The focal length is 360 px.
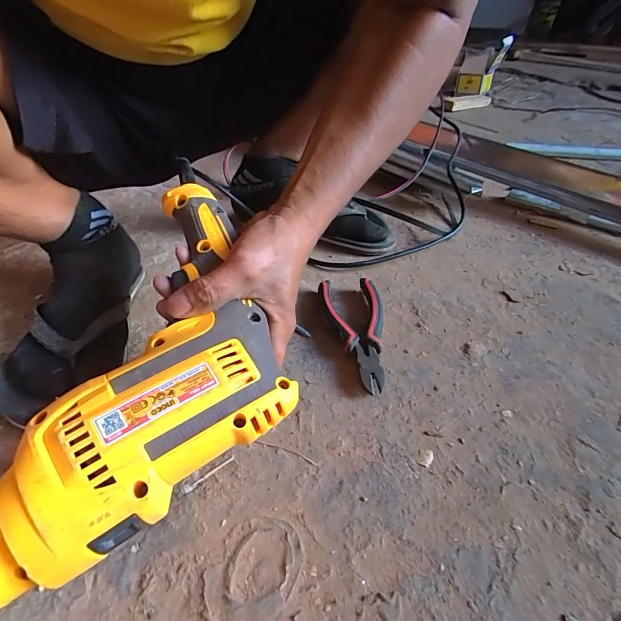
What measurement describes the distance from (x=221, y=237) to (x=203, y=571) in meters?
0.22

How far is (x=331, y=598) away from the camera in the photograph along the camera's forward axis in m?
0.19

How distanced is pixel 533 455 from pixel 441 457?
0.234 feet

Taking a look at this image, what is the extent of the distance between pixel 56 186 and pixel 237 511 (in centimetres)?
31.0

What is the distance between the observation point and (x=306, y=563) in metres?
0.21

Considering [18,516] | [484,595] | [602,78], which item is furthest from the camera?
[602,78]

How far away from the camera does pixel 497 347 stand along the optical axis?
0.35 meters

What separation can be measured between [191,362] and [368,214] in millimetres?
363

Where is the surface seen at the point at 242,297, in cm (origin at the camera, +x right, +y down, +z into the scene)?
(-4.7, -0.9, 25.4)

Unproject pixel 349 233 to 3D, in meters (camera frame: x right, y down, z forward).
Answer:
(0.053, -0.102, 0.483)

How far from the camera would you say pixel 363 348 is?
1.103 ft

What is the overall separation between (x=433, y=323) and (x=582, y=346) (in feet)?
0.49

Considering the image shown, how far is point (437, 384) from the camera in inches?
12.48

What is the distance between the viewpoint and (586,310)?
39.1cm

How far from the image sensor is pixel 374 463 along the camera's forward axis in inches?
10.24

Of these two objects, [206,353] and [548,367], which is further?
[548,367]

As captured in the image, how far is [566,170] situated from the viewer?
0.57 meters

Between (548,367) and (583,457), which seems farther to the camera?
(548,367)

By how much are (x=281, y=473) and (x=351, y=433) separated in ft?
0.21

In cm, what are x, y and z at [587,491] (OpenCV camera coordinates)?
(19.7, 12.9, 23.5)

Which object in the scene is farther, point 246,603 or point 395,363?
point 395,363

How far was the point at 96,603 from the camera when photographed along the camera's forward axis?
0.648 ft

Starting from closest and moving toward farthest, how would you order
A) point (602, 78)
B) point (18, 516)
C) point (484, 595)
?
point (18, 516), point (484, 595), point (602, 78)
